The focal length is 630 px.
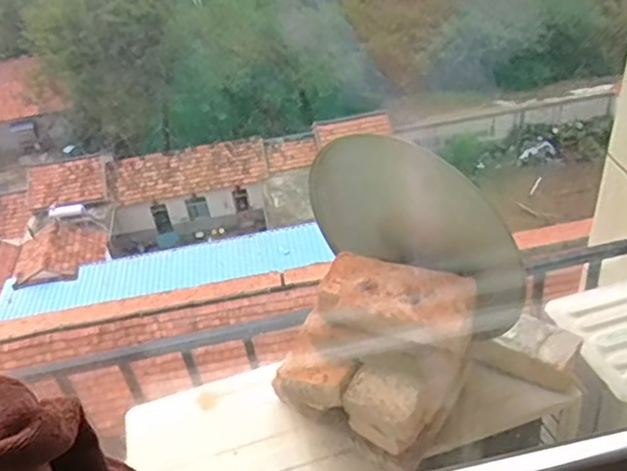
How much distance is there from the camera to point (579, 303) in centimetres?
137.1

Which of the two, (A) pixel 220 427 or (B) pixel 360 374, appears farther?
(A) pixel 220 427

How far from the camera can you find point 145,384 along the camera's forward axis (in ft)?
6.92

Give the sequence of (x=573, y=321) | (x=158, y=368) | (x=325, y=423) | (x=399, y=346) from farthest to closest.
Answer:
(x=158, y=368) → (x=573, y=321) → (x=325, y=423) → (x=399, y=346)

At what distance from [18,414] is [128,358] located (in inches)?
45.65

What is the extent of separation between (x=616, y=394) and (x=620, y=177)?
1.50m

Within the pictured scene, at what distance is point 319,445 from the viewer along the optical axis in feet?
3.55

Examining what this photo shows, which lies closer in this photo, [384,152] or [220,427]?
[384,152]

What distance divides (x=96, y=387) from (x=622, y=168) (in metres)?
2.02

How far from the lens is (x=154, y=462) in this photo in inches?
44.99

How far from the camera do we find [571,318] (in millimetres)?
1330

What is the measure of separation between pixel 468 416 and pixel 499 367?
108mm

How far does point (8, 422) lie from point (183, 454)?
3.159ft

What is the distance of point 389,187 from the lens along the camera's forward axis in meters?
1.04

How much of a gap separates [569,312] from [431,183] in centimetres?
57.5

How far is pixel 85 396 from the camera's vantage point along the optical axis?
1347 millimetres

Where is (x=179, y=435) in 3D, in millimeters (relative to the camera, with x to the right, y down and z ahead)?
(-253, 379, 1194)

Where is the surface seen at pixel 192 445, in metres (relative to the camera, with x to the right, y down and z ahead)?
(-0.224, 0.390, 1.172)

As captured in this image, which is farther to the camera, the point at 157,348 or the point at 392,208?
the point at 157,348

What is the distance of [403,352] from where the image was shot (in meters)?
0.98

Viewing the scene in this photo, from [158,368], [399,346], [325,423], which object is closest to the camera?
[399,346]

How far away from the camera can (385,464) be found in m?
1.03

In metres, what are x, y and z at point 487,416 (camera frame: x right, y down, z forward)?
(0.319, 0.332, 1.159)
